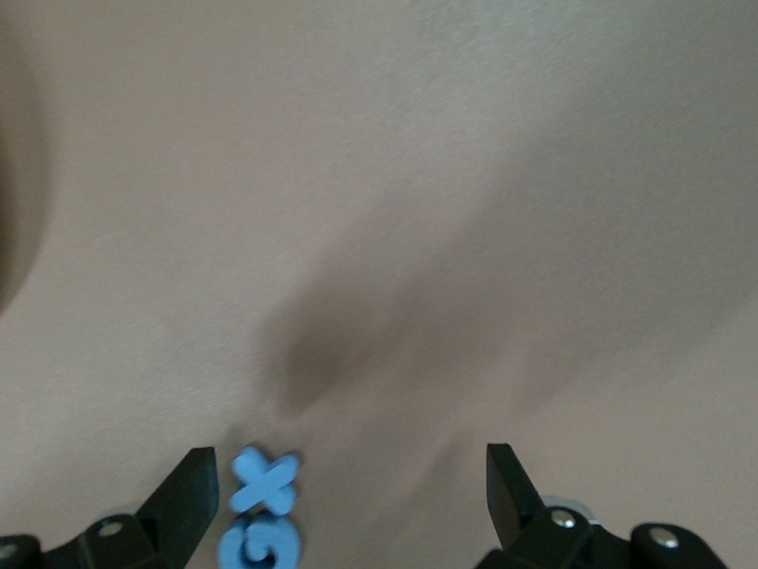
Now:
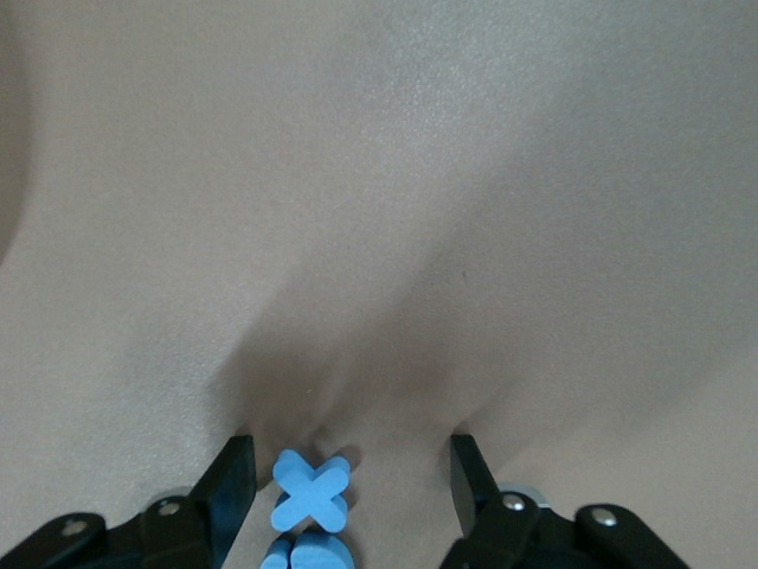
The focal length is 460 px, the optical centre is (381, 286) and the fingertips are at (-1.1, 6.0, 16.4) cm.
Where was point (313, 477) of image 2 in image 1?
[267, 469]
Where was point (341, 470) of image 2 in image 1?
[290, 465]
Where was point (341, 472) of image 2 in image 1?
[290, 467]
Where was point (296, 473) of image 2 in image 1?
[254, 465]
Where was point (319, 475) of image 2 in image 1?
[271, 469]
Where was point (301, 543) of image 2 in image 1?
[255, 522]
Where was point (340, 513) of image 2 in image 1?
[288, 500]
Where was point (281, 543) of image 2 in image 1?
[239, 521]
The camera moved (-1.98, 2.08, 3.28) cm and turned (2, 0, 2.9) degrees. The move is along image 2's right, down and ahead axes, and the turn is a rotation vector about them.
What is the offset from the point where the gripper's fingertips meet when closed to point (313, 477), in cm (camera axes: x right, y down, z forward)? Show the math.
Same point in image 1: (267, 469)
Lens distortion: small
Without the rotation = (267, 469) rotated by (-2, 0, -2.9) degrees = (275, 494)
Shift in x = 275 − 313 = -38 px
Pixels from centre = 275 − 381 = -106 px
Depth = (focal length × move right − pixels from centre × move ahead) / shift = (460 × (-1.98) − (-106) × 3.28) / (-38) = (-910.8 − (-347.68)) / (-38) = -563.12 / (-38) = 14.8 cm
Right of the camera = (x − centre x) × depth / focal length = (313 − 381) × 14.8 / 460 = -2.2 cm
Down from the camera = (y − centre y) × depth / focal length = (477 − 286) × 14.8 / 460 = 6.1 cm
Offset = (right, down, depth) − fingertips = (-2.2, 6.1, 14.8) − (-1.1, 6.0, 16.4) = (-1.1, 0.1, -1.6) cm
Between the fingers? yes
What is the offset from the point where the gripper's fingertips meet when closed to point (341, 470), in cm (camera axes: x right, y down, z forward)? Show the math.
Same point in image 1: (290, 465)
Lens distortion: small
Without the rotation = (290, 465) rotated by (-2, 0, -2.9) degrees = (298, 488)
Shift in x = 298 − 341 = -43 px
Pixels from centre = 298 − 381 = -83 px
Depth = (focal length × move right − pixels from centre × move ahead) / shift = (460 × (-1.98) − (-83) × 3.28) / (-43) = (-910.8 − (-272.24)) / (-43) = -638.56 / (-43) = 14.9 cm
Right of the camera = (x − centre x) × depth / focal length = (341 − 381) × 14.9 / 460 = -1.3 cm
Down from the camera = (y − centre y) × depth / focal length = (470 − 286) × 14.9 / 460 = 6.0 cm
Offset = (right, down, depth) − fingertips = (-1.3, 6.0, 14.9) − (-1.1, 6.0, 16.4) = (-0.2, 0.0, -1.5) cm
Between the fingers? yes
